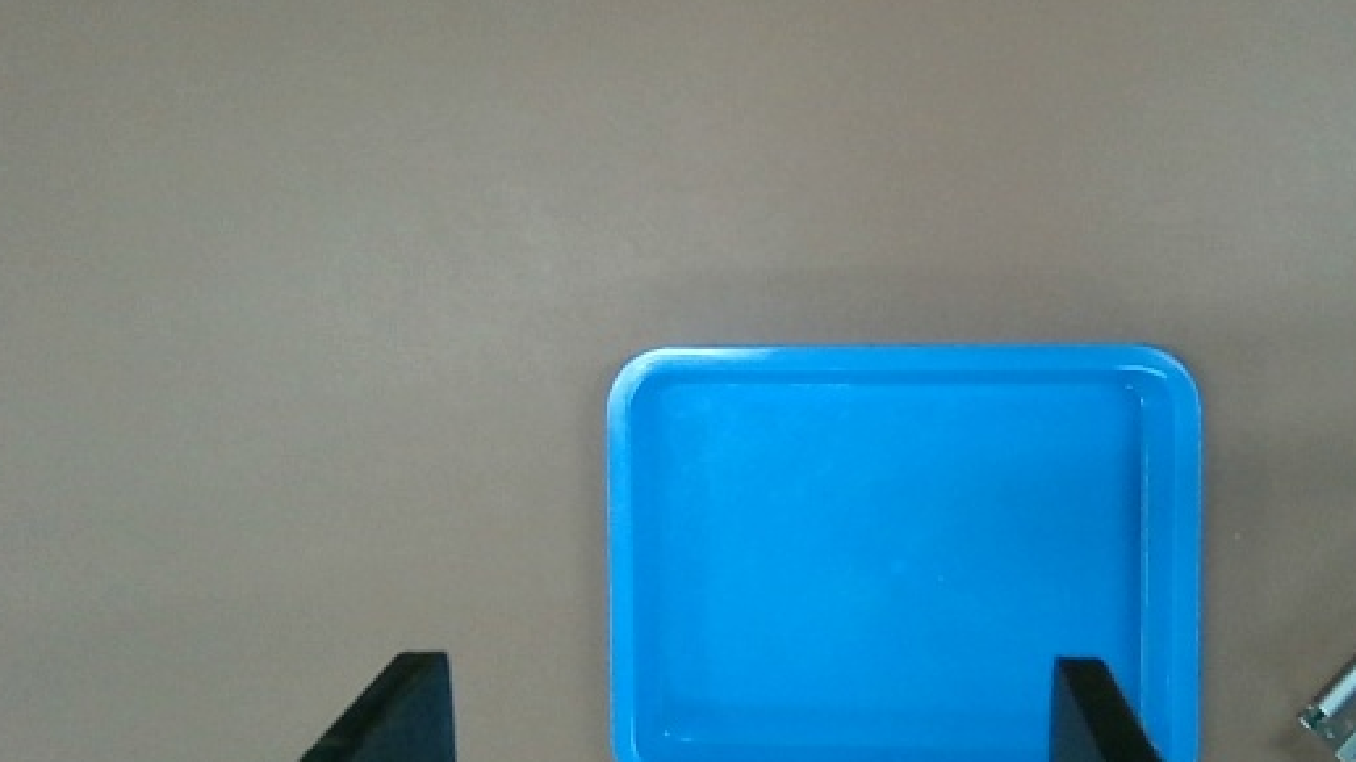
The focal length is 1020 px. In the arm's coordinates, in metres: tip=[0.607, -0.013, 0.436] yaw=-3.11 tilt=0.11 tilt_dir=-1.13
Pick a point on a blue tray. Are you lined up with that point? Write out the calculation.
Blue tray: pixel (863, 539)
Where the gripper would land: (834, 446)
Offset right in the picture ≈ 0.015 m
Offset up in the picture ≈ -0.056 m
Picture right, in the arm's axes = (cos(yaw), sin(yaw)) = (cos(-3.11), sin(-3.11)) = (-1.000, -0.032)
Picture up, in the arm's axes = (-sin(yaw), cos(yaw)) = (0.032, -1.000)
Move = offset right * picture right + offset up * picture up = 0.015 * (-1.000, -0.032) + (-0.056) * (0.032, -1.000) = (-0.017, 0.056) m
New position = tip + move = (0.607, -0.013) + (-0.017, 0.056) = (0.590, 0.043) m
Distance to move = sqrt((-0.017)^2 + 0.056^2) = 0.059 m
Lined up (within 0.02 m)? 0.059 >= 0.02, so no
